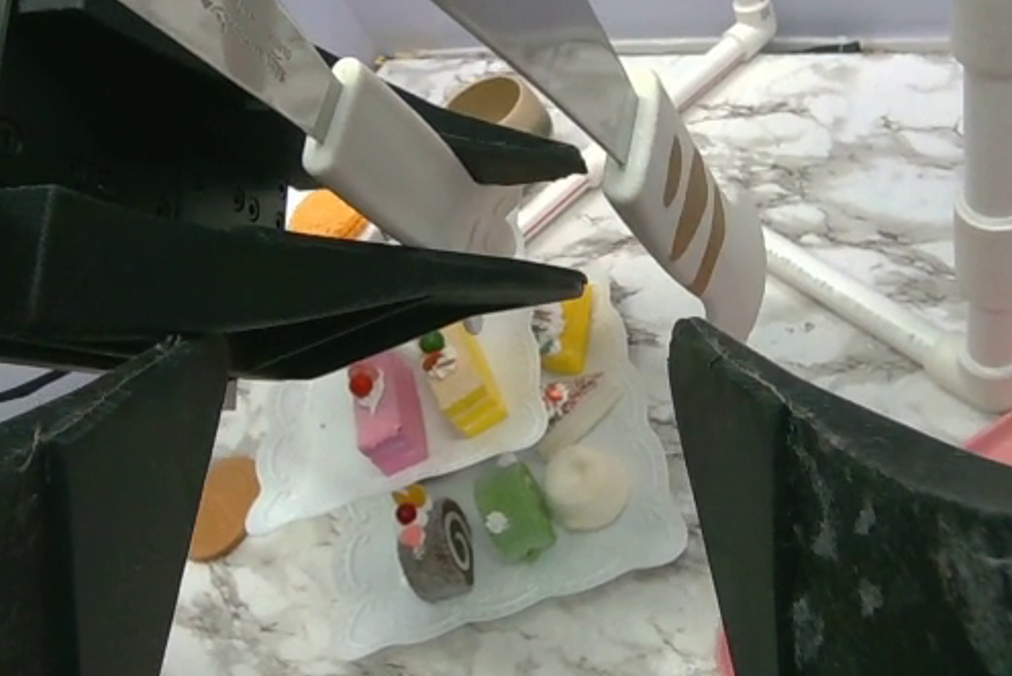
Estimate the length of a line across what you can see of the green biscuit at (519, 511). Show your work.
Actual size ≈ 4.3 cm
Edges: (482, 524), (546, 503)
Size in the image = √((546 − 482)² + (524 − 503)²) = 67 px
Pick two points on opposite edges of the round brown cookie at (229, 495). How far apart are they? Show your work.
Actual size ≈ 8.6 cm
Edges: (214, 559), (239, 456)
Size in the image = √((239 − 214)² + (559 − 456)²) = 106 px
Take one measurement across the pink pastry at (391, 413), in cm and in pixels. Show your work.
Actual size ≈ 3.6 cm
Edges: (357, 420), (421, 407)
Size in the image = √((421 − 357)² + (420 − 407)²) = 65 px
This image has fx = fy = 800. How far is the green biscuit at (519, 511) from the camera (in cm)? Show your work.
Distance = focal length × actual size ÷ size in the image = 800 × 4.3 ÷ 67 = 51.3 cm
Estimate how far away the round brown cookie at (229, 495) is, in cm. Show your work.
Distance = focal length × actual size ÷ size in the image = 800 × 8.6 ÷ 106 = 64.9 cm
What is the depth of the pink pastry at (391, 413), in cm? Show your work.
Distance = focal length × actual size ÷ size in the image = 800 × 3.6 ÷ 65 = 44.3 cm
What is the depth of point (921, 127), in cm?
61.6
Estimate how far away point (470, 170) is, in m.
0.180
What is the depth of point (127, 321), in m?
0.126
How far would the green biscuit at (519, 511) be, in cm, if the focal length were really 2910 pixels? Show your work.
Distance = focal length × actual size ÷ size in the image = 2910 × 4.3 ÷ 67 = 186.8 cm
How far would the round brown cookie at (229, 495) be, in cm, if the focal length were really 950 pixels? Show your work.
Distance = focal length × actual size ÷ size in the image = 950 × 8.6 ÷ 106 = 77.1 cm
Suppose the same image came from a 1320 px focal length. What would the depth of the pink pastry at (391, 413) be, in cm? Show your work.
Distance = focal length × actual size ÷ size in the image = 1320 × 3.6 ÷ 65 = 73.1 cm
